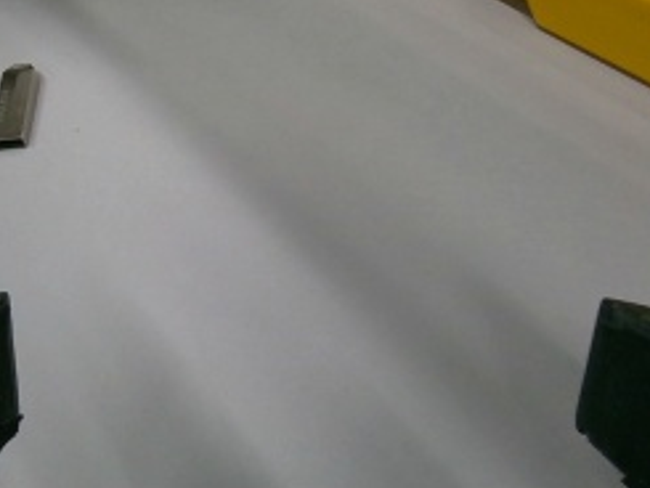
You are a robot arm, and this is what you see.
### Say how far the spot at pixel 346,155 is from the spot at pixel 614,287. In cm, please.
They're about 8.0 cm apart.

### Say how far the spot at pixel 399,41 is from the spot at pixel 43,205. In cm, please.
They're about 13.3 cm apart.

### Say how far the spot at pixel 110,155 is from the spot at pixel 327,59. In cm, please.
They're about 8.2 cm apart.

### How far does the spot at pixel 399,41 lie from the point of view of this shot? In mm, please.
Roughly 211 mm.

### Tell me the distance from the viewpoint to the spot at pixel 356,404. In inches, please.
5.4 in or so.

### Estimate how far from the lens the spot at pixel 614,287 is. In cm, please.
It's about 15.7 cm away.

